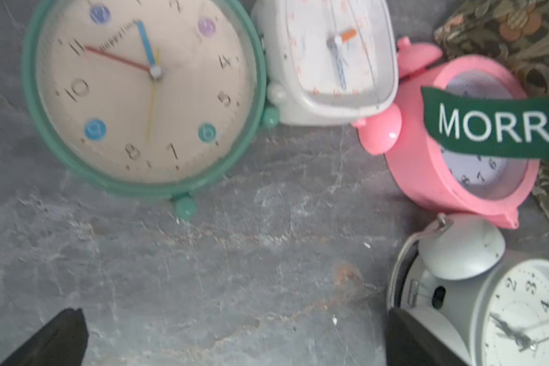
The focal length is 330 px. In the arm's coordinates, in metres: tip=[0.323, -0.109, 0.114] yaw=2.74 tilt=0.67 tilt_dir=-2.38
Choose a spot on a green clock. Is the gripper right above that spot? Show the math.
Green clock: pixel (141, 74)
Going straight down, the gripper lands at: (181, 249)
Gap right in the image ≈ -0.027 m
Gap up in the image ≈ 0.092 m
Image right, in the arm's axes = (cos(yaw), sin(yaw)) = (cos(2.74), sin(2.74)) = (-0.920, 0.391)
Image up, in the arm's axes = (-sin(yaw), cos(yaw)) = (-0.391, -0.920)
Move = gap right · image right + gap up · image up = -0.027 · (-0.920, 0.391) + 0.092 · (-0.391, -0.920) = (-0.011, -0.095) m
Target = tip + move = (0.323, -0.109) + (-0.011, -0.095) = (0.312, -0.204) m
Length of the move = √((-0.011)² + (-0.095)²) = 0.096 m
Lined up (within 0.02 m)? 0.096 ≥ 0.02, so no
